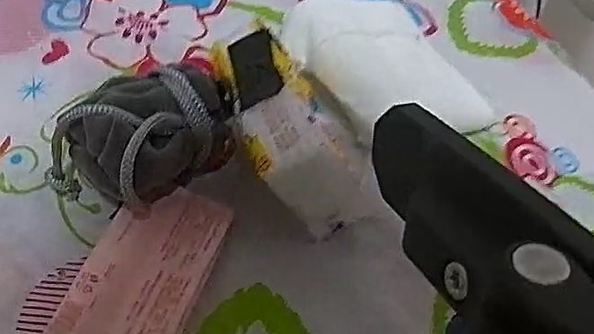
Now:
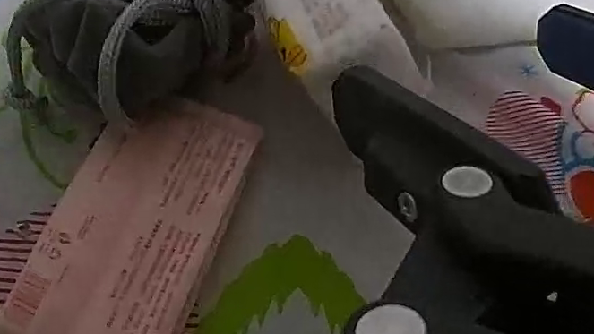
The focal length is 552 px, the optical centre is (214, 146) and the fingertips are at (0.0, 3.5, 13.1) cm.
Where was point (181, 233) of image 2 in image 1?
[176, 279]
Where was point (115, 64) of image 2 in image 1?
[132, 162]
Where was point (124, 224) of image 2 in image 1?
[136, 271]
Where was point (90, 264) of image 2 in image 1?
[112, 297]
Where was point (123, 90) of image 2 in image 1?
[136, 180]
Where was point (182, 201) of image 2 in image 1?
[177, 257]
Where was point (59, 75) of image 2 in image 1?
[90, 166]
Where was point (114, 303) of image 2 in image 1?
[129, 323]
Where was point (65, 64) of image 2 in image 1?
[97, 160]
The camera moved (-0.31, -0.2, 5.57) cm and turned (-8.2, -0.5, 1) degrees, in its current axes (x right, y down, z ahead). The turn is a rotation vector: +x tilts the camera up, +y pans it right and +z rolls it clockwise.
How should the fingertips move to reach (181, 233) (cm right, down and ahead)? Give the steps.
In image 1: (176, 279)
Lens distortion: too large to triangulate
Estimated depth: about 12.4 cm
Right of the camera = (x - centre x) * depth / focal length = (181 - 214) * 12.4 / 552 = -0.7 cm
Down from the camera = (y - centre y) * depth / focal length = (233 - 146) * 12.4 / 552 = 2.0 cm
Offset = (right, down, depth) - fingertips = (-0.7, 2.0, 12.4) - (0.0, 3.5, 13.1) = (-0.7, -1.5, -0.7) cm
Between the fingers? maybe
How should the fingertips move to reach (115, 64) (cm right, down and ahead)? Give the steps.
In image 1: (132, 162)
Lens distortion: small
With the camera's turn undone = (132, 162) rotated by (8.2, 0.5, -1) degrees = (136, 84)
Disparity in x = 136 - 115 = 21 px
Pixels from centre = 136 - 214 = -78 px
Depth = (focal length * move right - pixels from centre * move ahead) / disparity = (552 * (-0.31) - (-78) * 5.57) / 21 = (-171.12 - (-434.46)) / 21 = 263.34 / 21 = 12.5 cm
Right of the camera = (x - centre x) * depth / focal length = (115 - 214) * 12.5 / 552 = -2.2 cm
Down from the camera = (y - centre y) * depth / focal length = (64 - 146) * 12.5 / 552 = -1.9 cm
Offset = (right, down, depth) - fingertips = (-2.2, -1.9, 12.5) - (0.0, 3.5, 13.1) = (-2.2, -5.4, -0.6) cm
Between the fingers? no
